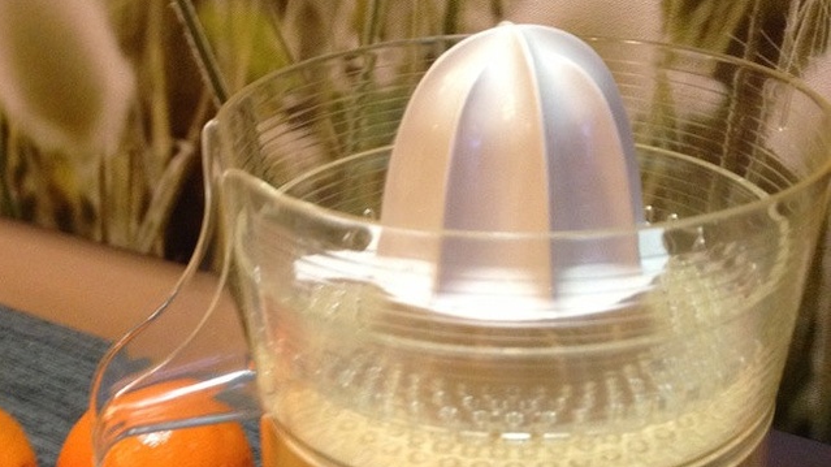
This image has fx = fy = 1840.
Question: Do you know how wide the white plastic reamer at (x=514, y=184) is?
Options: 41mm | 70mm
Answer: 70mm

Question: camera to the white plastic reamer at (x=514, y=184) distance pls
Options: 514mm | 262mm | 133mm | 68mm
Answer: 514mm

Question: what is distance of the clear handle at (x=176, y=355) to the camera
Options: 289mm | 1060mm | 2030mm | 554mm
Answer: 554mm

